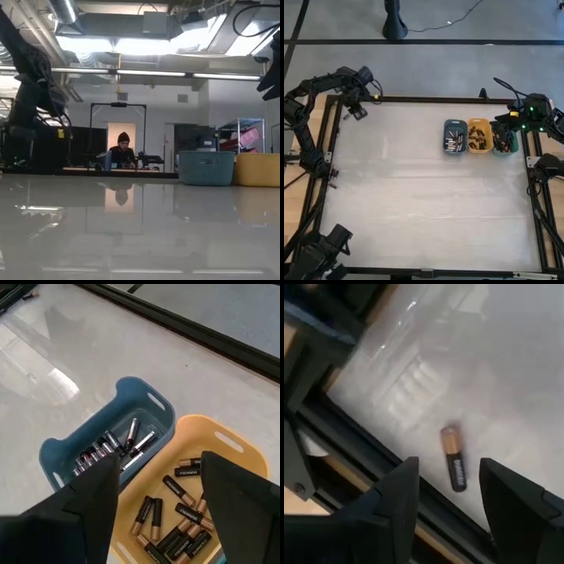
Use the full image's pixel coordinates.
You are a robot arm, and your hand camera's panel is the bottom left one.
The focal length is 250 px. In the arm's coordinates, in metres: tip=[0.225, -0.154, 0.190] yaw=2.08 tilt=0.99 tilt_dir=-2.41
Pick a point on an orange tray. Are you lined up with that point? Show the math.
Orange tray: pixel (247, 459)
Where the gripper would land if lowered straight down: (201, 537)
Error right in the image ≈ 0.055 m
Error up in the image ≈ 0.064 m
Image right, in the arm's axes = (cos(yaw), sin(yaw)) = (cos(2.08), sin(2.08)) = (-0.487, 0.873)
Image up, in the arm's axes = (-sin(yaw), cos(yaw)) = (-0.873, -0.487)
Move = error right * image right + error up * image up = 0.055 * (-0.487, 0.873) + 0.064 * (-0.873, -0.487) = (-0.083, 0.017) m
Target = tip + move = (0.225, -0.154) + (-0.083, 0.017) = (0.142, -0.137) m
Distance to move = sqrt((-0.083)^2 + 0.017^2) = 0.085 m
Lined up (within 0.02 m)? 0.085 >= 0.02, so no
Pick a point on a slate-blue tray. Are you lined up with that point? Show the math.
Slate-blue tray: pixel (71, 452)
Where the gripper would land if lowered straight down: (201, 537)
Error right in the image ≈ -0.152 m
Error up in the image ≈ 0.109 m
Image right, in the arm's axes = (cos(yaw), sin(yaw)) = (cos(2.08), sin(2.08)) = (-0.487, 0.873)
Image up, in the arm's axes = (-sin(yaw), cos(yaw)) = (-0.873, -0.487)
Move = error right * image right + error up * image up = -0.152 * (-0.487, 0.873) + 0.109 * (-0.873, -0.487) = (-0.021, -0.186) m
Target = tip + move = (0.225, -0.154) + (-0.021, -0.186) = (0.204, -0.340) m
Distance to move = sqrt((-0.021)^2 + (-0.186)^2) = 0.187 m
Lined up (within 0.02 m)? 0.187 >= 0.02, so no
